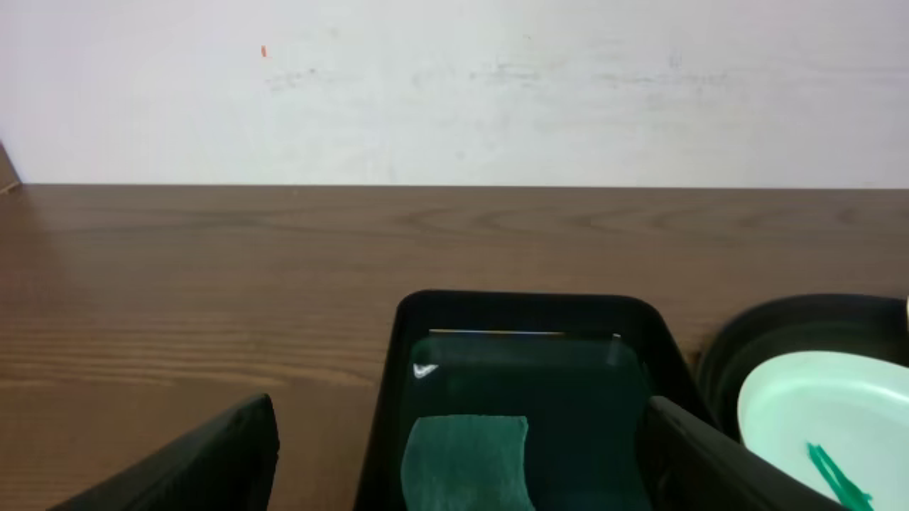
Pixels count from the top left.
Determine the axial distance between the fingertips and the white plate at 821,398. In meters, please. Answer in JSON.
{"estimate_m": 0.162}
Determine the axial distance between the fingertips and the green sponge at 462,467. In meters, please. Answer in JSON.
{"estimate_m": 0.094}
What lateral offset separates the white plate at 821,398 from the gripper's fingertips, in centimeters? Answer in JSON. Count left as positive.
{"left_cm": -24.2}
